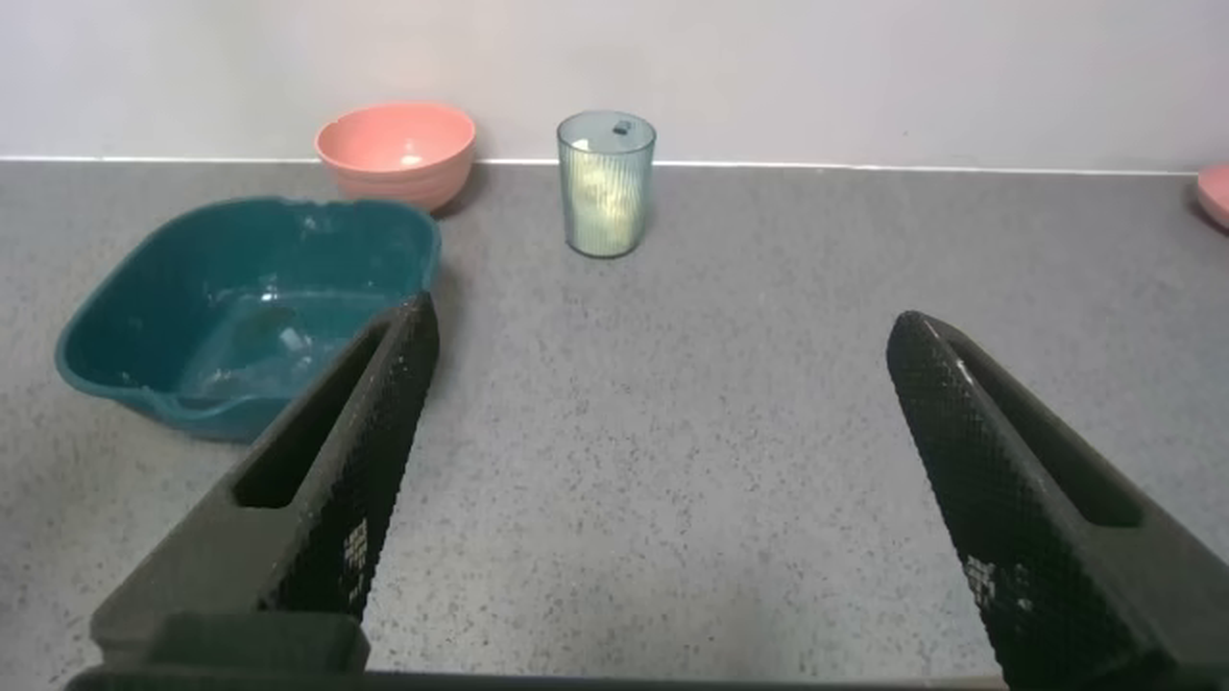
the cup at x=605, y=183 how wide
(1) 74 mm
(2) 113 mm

1

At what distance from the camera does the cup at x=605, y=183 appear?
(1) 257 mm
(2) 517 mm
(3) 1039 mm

2

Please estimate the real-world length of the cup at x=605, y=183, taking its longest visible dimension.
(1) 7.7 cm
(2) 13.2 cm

2

